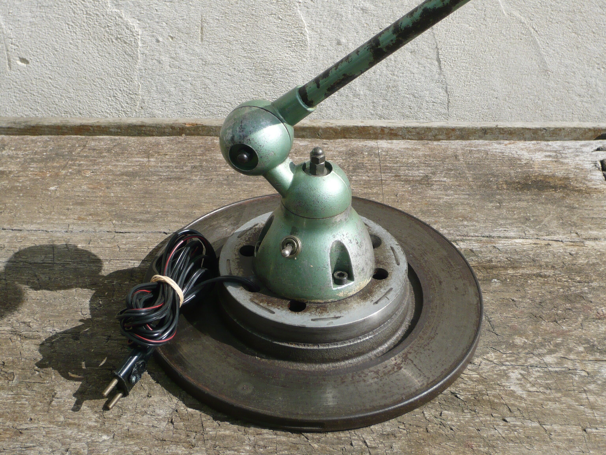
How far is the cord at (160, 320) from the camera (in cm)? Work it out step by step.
Edges: (106, 408), (258, 287)
Actual size ≈ 17.9 cm
Size in pixels = √((258 − 106)² + (408 − 287)²) = 194 px
Focal length ≈ 1170 px
Distance = focal length × actual size / size in pixels = 1170 × 17.9 / 194 = 108.0 cm
